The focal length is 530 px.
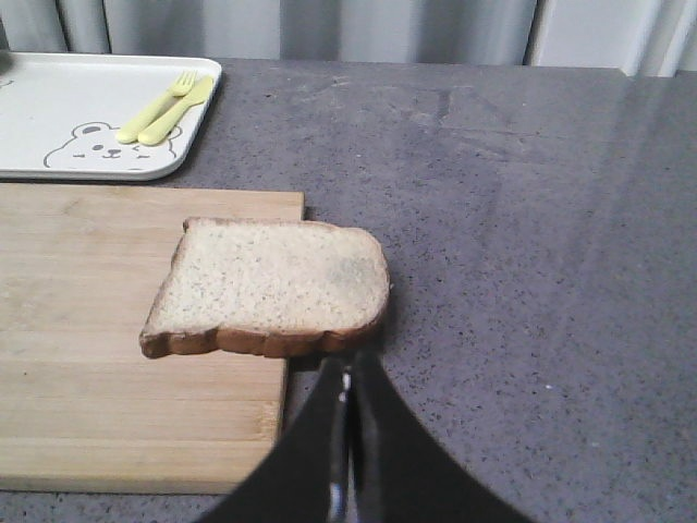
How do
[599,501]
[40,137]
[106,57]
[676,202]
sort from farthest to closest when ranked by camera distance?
[106,57], [40,137], [676,202], [599,501]

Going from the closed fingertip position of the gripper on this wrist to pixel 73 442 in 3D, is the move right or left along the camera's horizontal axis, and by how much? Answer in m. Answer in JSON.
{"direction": "left", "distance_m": 0.133}

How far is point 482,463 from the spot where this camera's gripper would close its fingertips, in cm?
18.9

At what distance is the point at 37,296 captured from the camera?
334mm

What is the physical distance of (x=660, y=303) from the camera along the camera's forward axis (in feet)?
1.211

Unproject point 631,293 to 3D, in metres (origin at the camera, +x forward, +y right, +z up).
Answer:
(0.376, 0.199, -0.031)

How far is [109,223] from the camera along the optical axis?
1.292ft

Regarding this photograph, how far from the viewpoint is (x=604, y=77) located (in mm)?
683

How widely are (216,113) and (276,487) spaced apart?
552 mm

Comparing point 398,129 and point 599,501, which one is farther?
point 398,129

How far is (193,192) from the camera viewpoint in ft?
1.403

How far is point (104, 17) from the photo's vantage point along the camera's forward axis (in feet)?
2.248

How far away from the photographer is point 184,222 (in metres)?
0.368

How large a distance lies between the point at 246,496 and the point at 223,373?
0.237 m

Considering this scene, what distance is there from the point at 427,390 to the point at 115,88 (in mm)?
497

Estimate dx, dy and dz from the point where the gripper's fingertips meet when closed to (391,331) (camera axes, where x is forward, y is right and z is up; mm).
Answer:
(226, 27, -21)

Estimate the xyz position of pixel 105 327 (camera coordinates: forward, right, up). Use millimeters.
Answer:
(317, -141, -46)

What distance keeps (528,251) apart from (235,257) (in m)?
0.220

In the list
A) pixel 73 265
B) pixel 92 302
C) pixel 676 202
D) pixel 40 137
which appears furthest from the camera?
pixel 40 137

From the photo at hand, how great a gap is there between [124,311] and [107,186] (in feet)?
0.474

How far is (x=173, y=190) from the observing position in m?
0.429

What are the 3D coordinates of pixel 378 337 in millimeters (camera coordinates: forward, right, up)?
(339, 21, -56)

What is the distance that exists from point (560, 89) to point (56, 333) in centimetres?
59.3

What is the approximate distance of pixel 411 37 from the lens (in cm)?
71.0

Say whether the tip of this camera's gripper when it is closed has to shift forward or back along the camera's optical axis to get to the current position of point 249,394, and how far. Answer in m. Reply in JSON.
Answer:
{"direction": "forward", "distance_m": 0.167}

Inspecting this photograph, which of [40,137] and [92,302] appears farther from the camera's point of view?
[40,137]

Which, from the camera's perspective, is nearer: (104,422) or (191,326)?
(104,422)
